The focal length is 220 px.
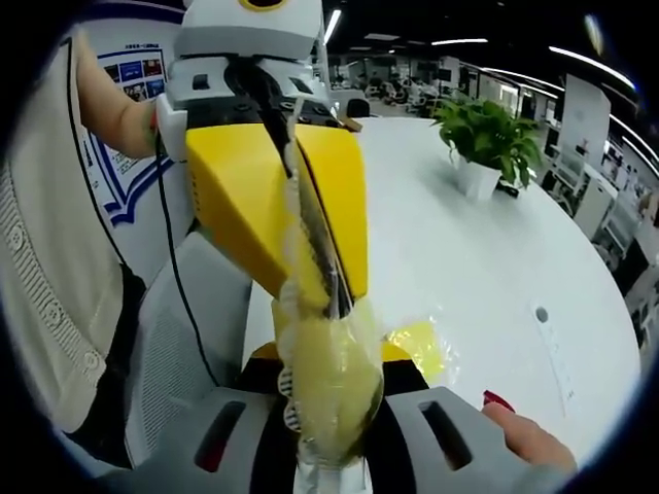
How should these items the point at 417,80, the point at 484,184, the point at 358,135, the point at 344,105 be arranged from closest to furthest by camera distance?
the point at 484,184, the point at 358,135, the point at 344,105, the point at 417,80

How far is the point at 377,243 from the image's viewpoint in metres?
0.484

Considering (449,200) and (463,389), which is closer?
(463,389)

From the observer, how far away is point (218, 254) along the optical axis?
376 mm

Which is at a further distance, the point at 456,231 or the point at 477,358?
the point at 456,231

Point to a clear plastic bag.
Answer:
[324,386]

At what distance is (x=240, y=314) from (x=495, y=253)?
58.7cm

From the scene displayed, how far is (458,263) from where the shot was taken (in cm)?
41.5

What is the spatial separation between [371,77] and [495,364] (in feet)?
19.860

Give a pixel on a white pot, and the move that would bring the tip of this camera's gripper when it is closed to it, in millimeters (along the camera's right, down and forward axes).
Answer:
(477, 180), offset (431, -247, 403)

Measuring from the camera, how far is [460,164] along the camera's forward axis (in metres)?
0.566

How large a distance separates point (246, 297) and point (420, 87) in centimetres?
578.1

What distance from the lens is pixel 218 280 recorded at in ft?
1.173

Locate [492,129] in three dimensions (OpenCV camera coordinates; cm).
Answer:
(42.8, -30.4, 39.7)

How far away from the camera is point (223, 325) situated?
12.94 inches

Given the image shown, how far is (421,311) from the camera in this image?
0.351 meters

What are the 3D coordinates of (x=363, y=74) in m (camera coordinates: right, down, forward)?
(0.831, -4.297, 4.242)

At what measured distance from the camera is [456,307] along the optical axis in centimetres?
34.3

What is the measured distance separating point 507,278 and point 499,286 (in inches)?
1.52
